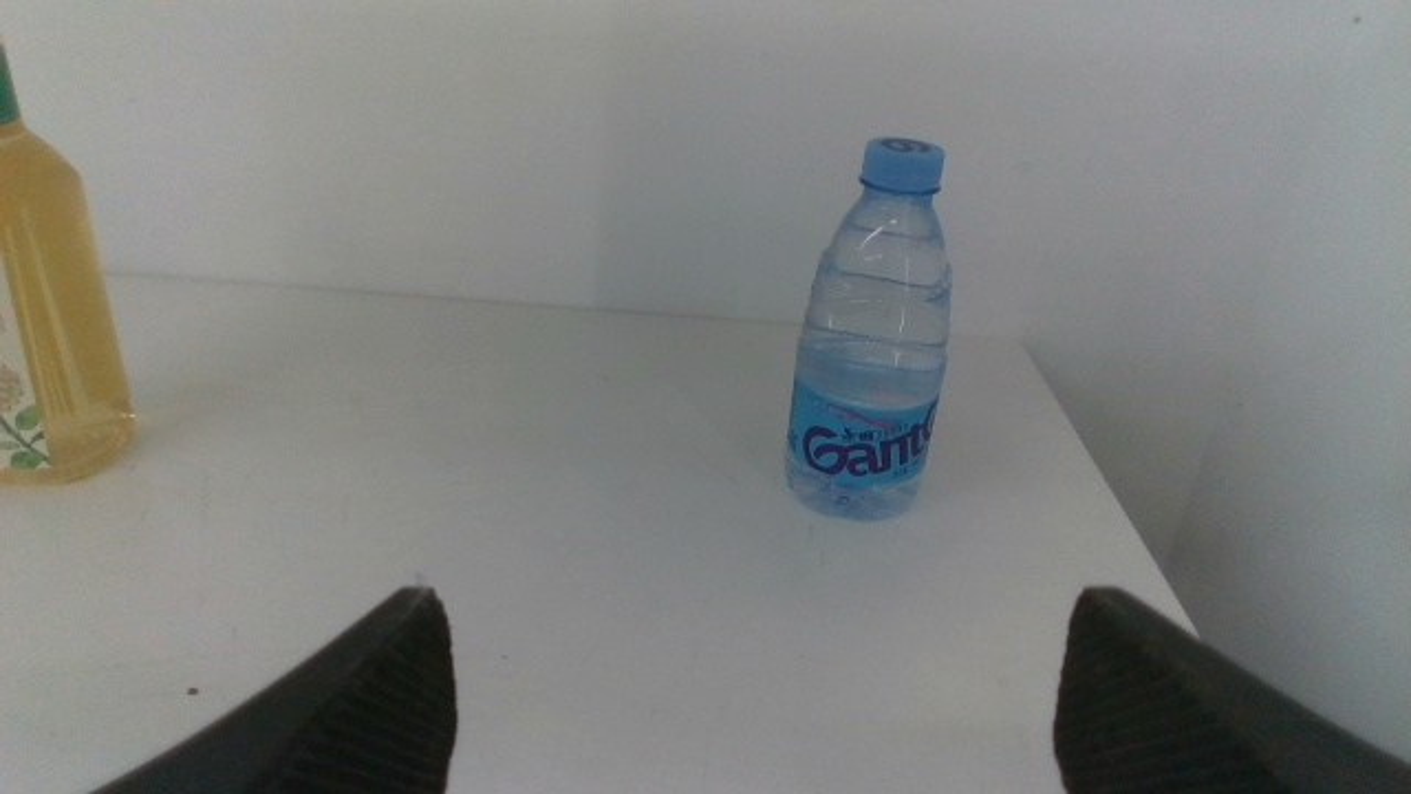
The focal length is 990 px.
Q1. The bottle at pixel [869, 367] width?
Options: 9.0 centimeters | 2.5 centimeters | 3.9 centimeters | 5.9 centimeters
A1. 5.9 centimeters

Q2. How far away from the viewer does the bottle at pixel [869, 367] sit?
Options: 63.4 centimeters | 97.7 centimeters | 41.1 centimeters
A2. 41.1 centimeters

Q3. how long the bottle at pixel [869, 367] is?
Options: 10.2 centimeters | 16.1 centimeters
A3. 16.1 centimeters

